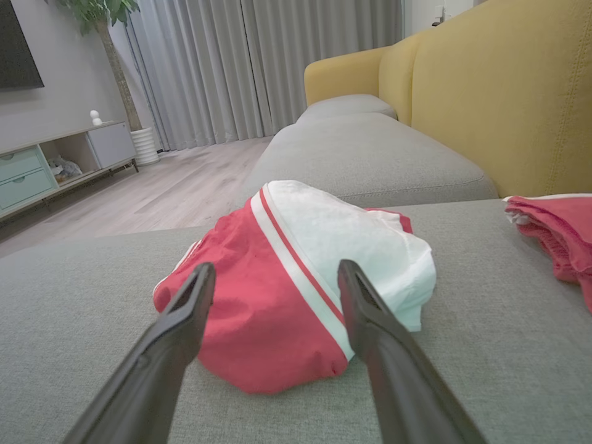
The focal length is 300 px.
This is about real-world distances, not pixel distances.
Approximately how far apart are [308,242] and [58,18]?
3.592m

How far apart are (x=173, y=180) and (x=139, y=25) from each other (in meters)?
2.207

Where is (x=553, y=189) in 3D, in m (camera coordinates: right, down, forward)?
(0.434, -0.054, 0.540)

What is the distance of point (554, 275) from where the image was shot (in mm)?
259

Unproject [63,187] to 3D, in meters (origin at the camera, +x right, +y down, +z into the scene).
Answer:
(-1.675, -0.252, 2.080)

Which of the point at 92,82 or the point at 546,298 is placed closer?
the point at 546,298

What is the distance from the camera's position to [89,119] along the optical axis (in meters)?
2.789

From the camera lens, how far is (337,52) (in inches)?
129.85

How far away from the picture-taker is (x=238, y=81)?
11.470 ft

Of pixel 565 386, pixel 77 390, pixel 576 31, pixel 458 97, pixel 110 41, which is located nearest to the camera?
pixel 565 386

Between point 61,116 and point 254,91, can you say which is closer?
point 61,116

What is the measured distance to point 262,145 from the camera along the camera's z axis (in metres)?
3.186

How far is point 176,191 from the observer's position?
2.084 metres

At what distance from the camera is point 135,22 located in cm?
335.4

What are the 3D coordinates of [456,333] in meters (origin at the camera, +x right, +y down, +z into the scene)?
(0.112, 0.078, 0.214)

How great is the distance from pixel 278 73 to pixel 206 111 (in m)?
0.945

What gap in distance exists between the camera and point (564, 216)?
0.253 meters

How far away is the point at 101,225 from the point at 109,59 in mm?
2072

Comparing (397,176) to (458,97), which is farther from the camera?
(458,97)

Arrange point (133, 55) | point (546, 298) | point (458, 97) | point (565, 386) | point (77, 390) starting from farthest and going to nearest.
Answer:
point (133, 55)
point (458, 97)
point (546, 298)
point (77, 390)
point (565, 386)

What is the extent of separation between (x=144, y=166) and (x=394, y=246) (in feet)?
11.350

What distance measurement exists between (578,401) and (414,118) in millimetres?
1463

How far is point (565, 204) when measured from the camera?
277 mm
